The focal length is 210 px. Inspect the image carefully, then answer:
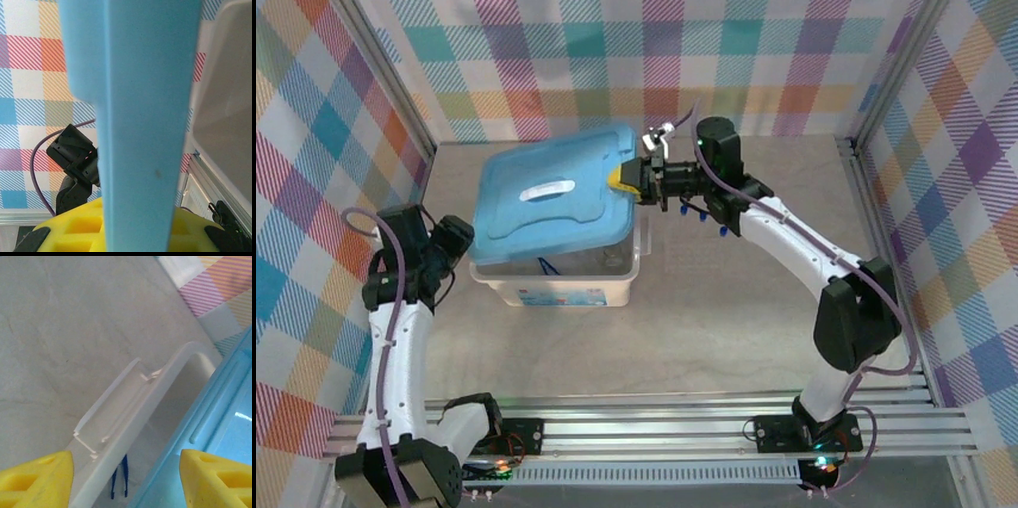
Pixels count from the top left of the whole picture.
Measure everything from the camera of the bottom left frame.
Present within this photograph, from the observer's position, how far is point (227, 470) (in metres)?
0.07

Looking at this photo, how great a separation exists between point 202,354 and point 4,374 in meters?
0.25

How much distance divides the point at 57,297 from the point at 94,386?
0.15 m

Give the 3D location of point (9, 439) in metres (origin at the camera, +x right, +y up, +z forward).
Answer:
(-0.147, -0.073, 0.256)

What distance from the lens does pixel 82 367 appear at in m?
0.33

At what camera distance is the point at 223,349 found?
1.862 ft

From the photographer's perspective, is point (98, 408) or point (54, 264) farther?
point (54, 264)

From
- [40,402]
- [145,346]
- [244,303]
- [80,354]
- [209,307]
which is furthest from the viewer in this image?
[209,307]

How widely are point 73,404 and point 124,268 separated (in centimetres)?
30.4

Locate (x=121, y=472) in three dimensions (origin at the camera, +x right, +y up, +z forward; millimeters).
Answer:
(-7, -146, 332)

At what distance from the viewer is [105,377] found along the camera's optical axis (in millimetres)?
352

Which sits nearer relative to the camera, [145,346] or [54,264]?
[54,264]

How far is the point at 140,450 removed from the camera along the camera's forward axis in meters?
0.36

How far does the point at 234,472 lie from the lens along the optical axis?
70 millimetres

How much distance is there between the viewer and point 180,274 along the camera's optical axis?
0.49 metres

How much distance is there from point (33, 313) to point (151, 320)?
23.7 centimetres

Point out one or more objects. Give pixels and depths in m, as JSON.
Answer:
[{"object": "tweezers", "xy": [125, 470], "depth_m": 0.333}]

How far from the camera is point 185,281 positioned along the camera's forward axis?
49.8 cm
